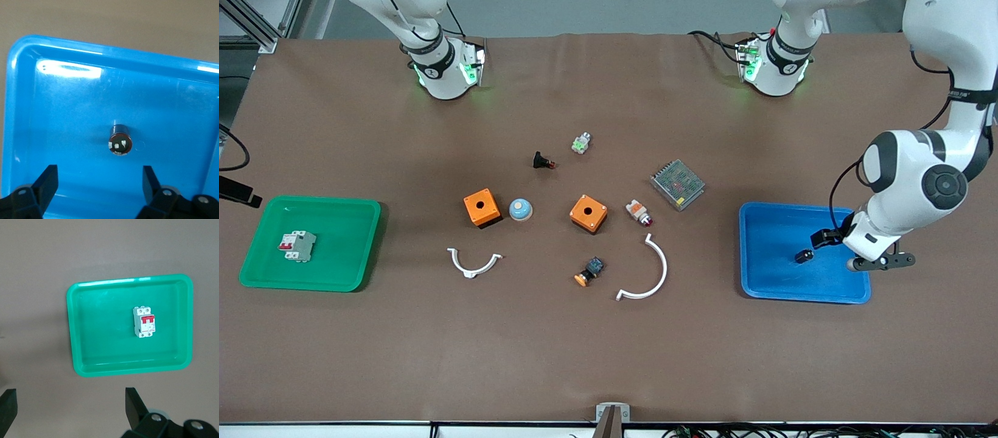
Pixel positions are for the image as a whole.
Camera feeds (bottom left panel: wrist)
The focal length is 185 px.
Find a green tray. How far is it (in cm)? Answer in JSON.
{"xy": [82, 366], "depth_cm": 53.1}
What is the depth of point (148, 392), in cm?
55.9
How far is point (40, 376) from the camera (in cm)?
55.2
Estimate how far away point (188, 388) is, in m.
0.557
